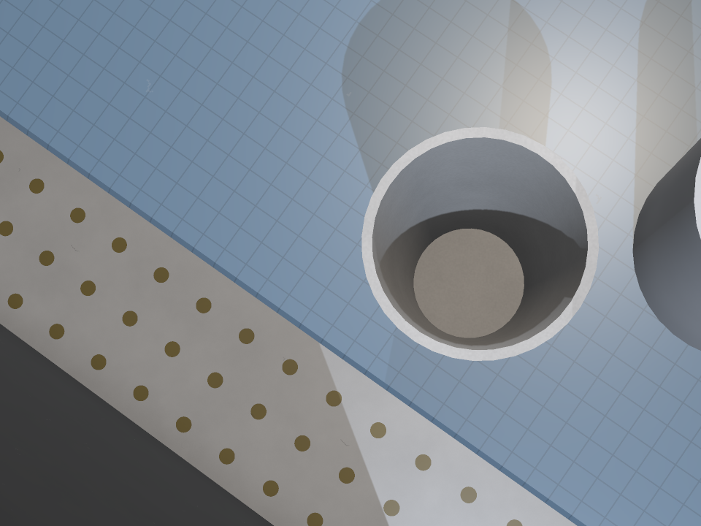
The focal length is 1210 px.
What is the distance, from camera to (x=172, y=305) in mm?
1202

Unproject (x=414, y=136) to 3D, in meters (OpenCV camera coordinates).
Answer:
(0.024, -0.047, 0.455)

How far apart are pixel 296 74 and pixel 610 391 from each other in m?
0.17

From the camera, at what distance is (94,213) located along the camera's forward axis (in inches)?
47.99

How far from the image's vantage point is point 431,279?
1.454 ft

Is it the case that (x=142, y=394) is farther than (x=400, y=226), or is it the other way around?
(x=142, y=394)

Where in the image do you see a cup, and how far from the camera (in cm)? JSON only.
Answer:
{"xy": [480, 244], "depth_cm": 44.4}

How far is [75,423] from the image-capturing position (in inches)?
39.30

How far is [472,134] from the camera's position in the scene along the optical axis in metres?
0.34

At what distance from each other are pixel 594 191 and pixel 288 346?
2.508 feet

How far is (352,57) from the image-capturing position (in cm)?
46.0

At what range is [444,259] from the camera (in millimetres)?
444

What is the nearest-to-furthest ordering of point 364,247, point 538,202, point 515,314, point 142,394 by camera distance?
1. point 364,247
2. point 538,202
3. point 515,314
4. point 142,394

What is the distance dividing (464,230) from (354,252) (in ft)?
0.14

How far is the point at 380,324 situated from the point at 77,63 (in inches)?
6.12

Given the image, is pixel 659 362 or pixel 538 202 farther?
pixel 659 362

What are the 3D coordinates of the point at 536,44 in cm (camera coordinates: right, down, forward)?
(7.0, -8.2, 45.6)

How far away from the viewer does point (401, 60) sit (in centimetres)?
45.9
